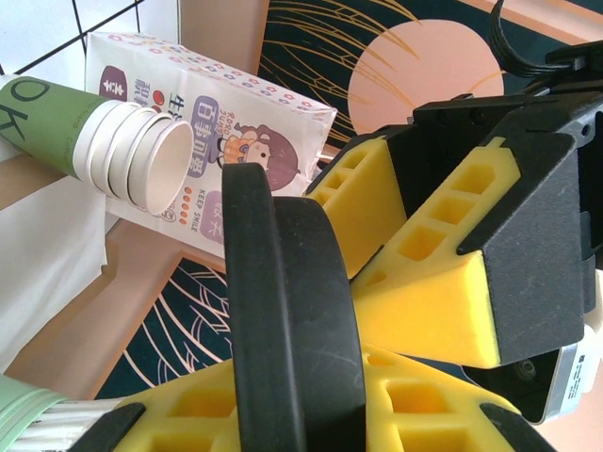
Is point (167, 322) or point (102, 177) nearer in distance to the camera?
point (102, 177)

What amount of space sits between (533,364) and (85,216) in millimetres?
463

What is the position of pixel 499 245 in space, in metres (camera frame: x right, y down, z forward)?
(0.044, 0.003, 0.083)

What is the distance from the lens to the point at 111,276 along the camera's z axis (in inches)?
21.04

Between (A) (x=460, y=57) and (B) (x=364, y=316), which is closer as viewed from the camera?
(B) (x=364, y=316)

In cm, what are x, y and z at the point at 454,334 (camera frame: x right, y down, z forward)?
(3.8, 2.6, 9.1)

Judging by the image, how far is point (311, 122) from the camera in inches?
15.07

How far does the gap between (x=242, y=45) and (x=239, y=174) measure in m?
0.648

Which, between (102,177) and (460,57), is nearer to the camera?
(102,177)

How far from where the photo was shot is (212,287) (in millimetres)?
623

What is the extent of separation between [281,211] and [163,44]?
0.454 meters

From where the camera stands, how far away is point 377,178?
14.4cm

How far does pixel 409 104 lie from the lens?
0.640 m

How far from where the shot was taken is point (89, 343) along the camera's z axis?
0.518 m

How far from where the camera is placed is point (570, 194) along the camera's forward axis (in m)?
0.087

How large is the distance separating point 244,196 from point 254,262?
0.015 metres

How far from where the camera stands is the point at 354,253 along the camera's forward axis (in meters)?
0.147
